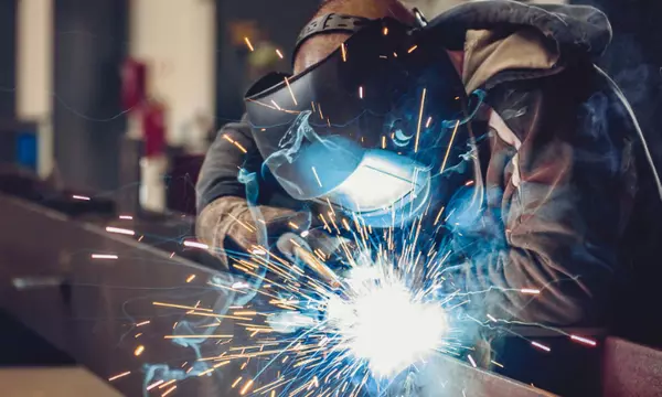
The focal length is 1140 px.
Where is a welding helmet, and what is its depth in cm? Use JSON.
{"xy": [364, 120], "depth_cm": 142.1}
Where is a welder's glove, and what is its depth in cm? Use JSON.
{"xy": [243, 226], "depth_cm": 157.1}
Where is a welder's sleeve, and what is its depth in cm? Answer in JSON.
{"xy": [550, 205], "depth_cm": 127.9}
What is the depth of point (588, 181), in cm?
126.2
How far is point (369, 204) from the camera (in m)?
1.427
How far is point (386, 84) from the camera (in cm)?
141.3
